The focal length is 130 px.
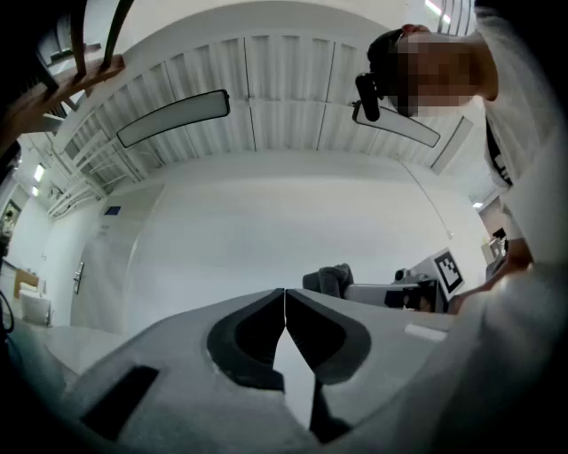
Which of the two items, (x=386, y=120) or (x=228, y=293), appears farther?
(x=386, y=120)

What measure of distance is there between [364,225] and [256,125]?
145.1cm

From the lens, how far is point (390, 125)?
2.882ft

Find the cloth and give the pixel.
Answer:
[331,279]

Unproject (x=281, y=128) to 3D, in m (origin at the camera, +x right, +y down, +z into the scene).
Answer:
(-0.036, -1.073, 1.289)

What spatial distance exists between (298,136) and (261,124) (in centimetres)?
44.2

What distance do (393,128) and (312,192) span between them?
104.8cm

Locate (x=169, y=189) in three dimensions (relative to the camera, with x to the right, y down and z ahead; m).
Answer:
(-1.222, -0.382, 1.141)

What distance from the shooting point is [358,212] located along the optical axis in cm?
102.9

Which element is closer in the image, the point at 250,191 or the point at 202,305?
the point at 202,305

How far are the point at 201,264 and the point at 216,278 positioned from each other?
0.510ft

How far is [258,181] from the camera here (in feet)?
3.885

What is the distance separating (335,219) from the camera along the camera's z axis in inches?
38.72

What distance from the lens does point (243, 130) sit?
1.272 meters

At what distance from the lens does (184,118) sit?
0.763 metres

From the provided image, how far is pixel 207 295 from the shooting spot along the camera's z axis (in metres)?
0.678

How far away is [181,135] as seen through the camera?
3.783 ft
